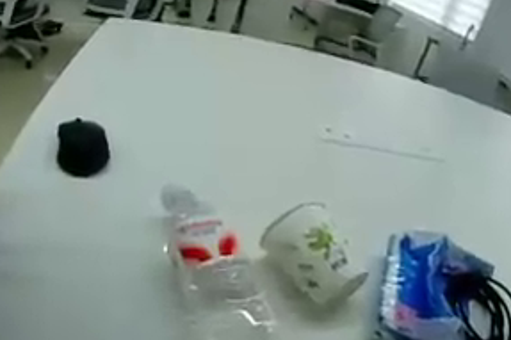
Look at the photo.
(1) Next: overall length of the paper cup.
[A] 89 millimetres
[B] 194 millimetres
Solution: [A]
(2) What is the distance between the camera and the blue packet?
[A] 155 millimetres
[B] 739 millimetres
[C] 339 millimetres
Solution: [C]
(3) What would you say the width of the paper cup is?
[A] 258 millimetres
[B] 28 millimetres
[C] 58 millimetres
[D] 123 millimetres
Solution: [C]
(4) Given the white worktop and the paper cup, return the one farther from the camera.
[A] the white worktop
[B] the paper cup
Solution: [A]
